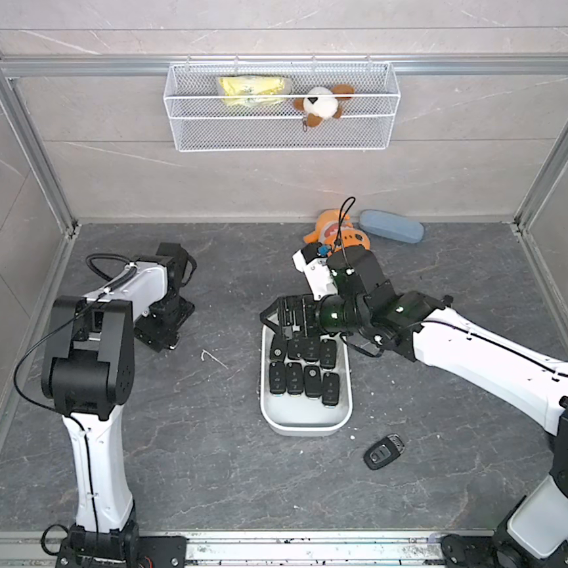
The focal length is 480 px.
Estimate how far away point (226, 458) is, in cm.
85.7
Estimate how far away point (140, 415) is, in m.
0.91
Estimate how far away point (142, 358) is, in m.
0.99
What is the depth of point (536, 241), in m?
1.26
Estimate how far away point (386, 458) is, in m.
0.84
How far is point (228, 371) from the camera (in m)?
0.97
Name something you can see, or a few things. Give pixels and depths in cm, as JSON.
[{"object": "black silver car key", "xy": [379, 454], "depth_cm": 84.6}, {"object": "blue glasses case", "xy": [391, 226], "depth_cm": 117.9}]
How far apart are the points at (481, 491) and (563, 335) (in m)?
0.42
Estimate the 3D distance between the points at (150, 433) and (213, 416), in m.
0.12
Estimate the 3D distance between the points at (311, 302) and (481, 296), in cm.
54.3
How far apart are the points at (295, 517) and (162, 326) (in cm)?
40.7
